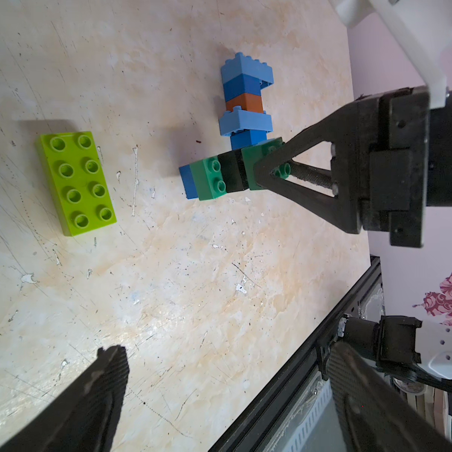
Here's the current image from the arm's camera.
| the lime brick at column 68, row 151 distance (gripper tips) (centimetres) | 16 |
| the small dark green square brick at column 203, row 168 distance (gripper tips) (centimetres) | 14 |
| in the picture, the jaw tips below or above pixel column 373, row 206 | below |
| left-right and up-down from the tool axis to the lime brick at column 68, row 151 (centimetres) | 10 left, then 5 up |
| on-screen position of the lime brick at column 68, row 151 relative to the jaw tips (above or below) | above |
